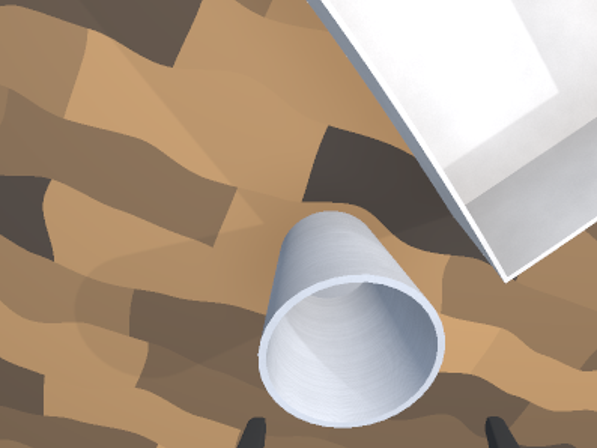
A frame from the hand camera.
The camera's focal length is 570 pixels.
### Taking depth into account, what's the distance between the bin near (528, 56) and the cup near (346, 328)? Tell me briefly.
approx 0.161 metres

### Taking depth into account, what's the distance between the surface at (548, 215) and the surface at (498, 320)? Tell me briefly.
approx 0.104 metres

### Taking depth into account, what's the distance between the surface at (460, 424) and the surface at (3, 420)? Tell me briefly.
approx 0.301 metres

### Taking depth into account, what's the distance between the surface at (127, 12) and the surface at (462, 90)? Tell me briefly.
approx 0.159 metres

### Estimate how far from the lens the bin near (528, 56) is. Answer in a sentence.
I'd estimate 0.251 metres.

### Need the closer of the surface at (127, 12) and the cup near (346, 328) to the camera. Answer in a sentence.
The surface at (127, 12) is nearer the lens.

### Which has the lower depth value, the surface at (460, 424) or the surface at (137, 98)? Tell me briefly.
Looks like the surface at (137, 98).

